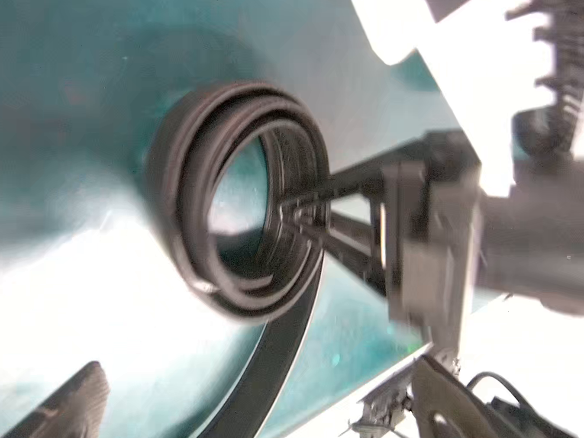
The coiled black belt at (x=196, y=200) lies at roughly 12 cm from the camera.
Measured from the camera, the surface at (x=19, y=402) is 12 cm away.
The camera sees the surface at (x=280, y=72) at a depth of 18 cm.
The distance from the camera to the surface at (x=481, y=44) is 11 cm.
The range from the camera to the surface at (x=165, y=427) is 18 cm.
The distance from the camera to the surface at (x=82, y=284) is 13 cm.
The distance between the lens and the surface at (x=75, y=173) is 12 cm.
